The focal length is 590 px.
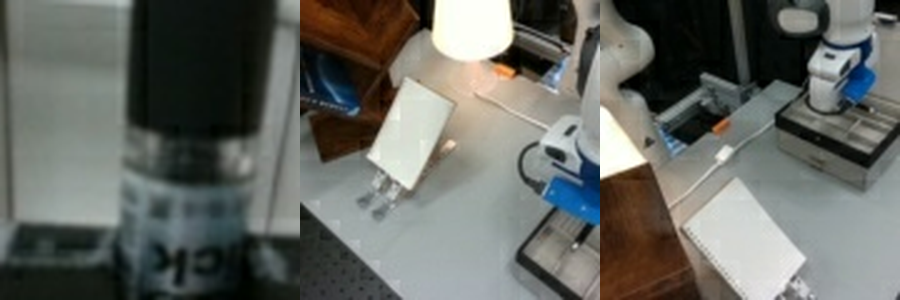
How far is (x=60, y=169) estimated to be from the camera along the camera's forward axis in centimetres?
15.0

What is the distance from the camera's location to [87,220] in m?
0.156

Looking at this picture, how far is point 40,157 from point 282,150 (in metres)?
0.060

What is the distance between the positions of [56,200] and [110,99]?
3.3cm

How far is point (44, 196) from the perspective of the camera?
15.4 cm

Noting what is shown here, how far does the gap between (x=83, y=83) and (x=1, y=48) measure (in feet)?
0.066

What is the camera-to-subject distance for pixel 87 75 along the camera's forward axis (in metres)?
0.140

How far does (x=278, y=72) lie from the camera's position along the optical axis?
0.123 metres

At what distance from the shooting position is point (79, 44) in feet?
0.452

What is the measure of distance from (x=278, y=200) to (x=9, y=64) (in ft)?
0.231

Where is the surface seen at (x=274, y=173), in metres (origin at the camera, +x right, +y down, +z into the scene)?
(0.028, 0.005, 0.131)

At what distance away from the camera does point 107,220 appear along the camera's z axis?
0.155 metres

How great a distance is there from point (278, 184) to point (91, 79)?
0.050 m

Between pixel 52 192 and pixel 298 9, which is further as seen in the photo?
pixel 52 192

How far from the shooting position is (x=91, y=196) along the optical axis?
0.153 m

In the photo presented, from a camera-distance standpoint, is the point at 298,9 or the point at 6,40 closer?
the point at 298,9

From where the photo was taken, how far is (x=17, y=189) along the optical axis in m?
0.153

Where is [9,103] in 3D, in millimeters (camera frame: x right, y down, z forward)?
(-34, -11, 145)

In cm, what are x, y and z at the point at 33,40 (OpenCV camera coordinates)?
(-2.7, -2.5, 13.9)
